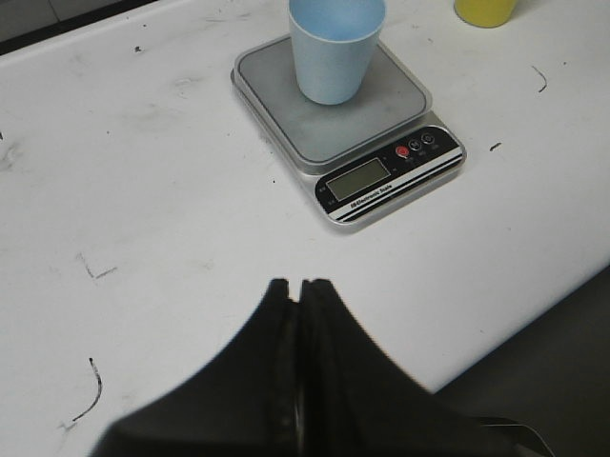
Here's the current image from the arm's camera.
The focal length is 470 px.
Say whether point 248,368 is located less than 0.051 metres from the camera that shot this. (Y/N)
N
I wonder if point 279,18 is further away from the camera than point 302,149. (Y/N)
Y
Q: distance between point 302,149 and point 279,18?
0.206 metres
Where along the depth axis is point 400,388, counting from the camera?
0.071 metres
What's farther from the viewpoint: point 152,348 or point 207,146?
Point 207,146
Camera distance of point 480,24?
0.525 metres
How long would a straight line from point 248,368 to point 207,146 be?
0.379 metres
